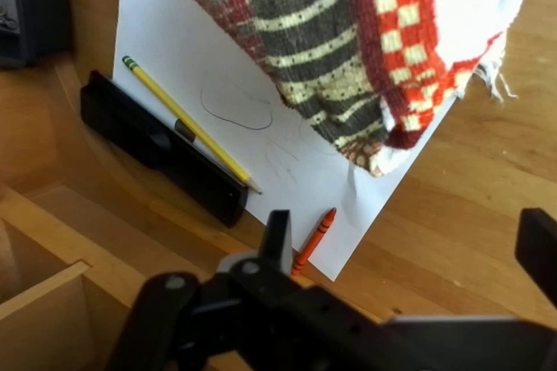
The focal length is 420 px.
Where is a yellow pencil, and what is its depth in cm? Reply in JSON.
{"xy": [192, 124], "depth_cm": 37.9}
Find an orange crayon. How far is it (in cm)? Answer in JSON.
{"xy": [315, 239], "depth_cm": 35.2}
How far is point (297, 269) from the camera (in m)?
0.376
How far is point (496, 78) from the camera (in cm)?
23.6
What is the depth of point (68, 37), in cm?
40.2
